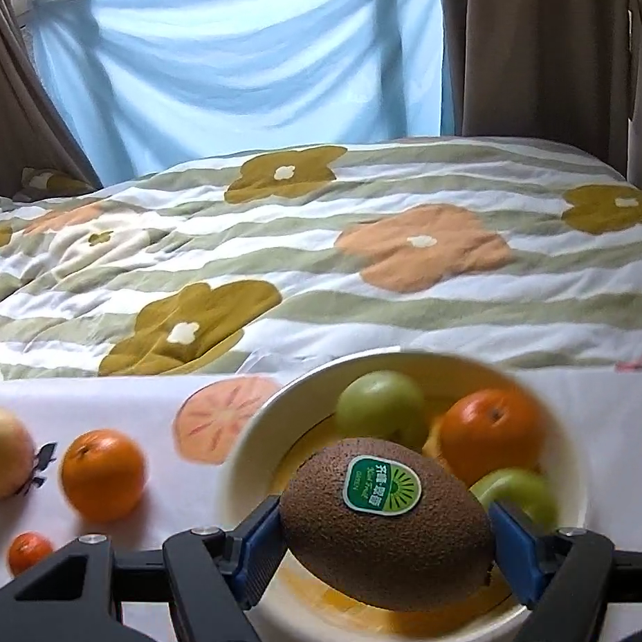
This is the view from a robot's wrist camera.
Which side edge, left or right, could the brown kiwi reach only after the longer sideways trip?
left
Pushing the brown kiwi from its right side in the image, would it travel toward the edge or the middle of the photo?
the middle
